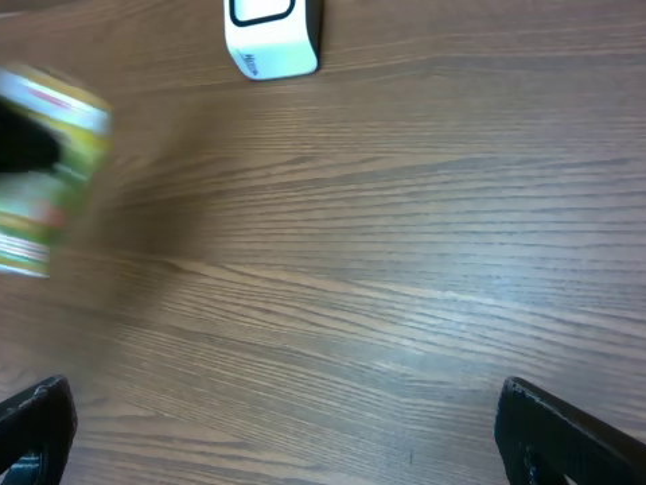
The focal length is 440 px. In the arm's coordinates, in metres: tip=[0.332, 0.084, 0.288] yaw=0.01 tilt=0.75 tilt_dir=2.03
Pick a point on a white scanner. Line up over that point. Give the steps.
White scanner: at (269, 26)
Going straight down, the gripper lands at: (418, 359)
Gap right in the image ≈ -0.114 m
Gap up in the image ≈ 0.311 m
Image right, in the arm's axes = (cos(yaw), sin(yaw)) = (cos(0.01), sin(0.01)) = (1.000, 0.010)
Image up, in the arm's axes = (-sin(yaw), cos(yaw)) = (-0.010, 1.000)
Move = gap right · image right + gap up · image up = -0.114 · (1.000, 0.010) + 0.311 · (-0.010, 1.000) = (-0.117, 0.310) m
Goal = tip + move = (0.332, 0.084) + (-0.117, 0.310) = (0.215, 0.394) m
Distance to move = √((-0.117)² + 0.310²) = 0.331 m
Lined up before the move (within 0.02 m)? 0.331 ≥ 0.02, so no
